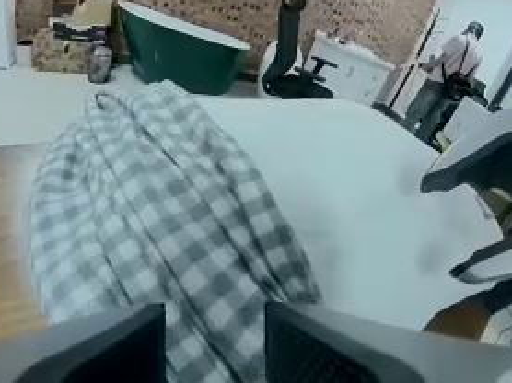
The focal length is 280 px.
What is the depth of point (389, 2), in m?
3.234
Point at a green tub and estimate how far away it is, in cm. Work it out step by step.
Pixel: (201, 59)
Edge pixels: (126, 38), (237, 75)
Apparent span = √((237 - 126)² + (75 - 38)²) = 117 px
Actual span ≈ 106.8 cm
Depth = focal length × actual span / apparent span = 280 × 106.8 / 117 = 255.6 cm
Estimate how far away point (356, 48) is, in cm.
322.1
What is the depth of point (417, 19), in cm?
352.1
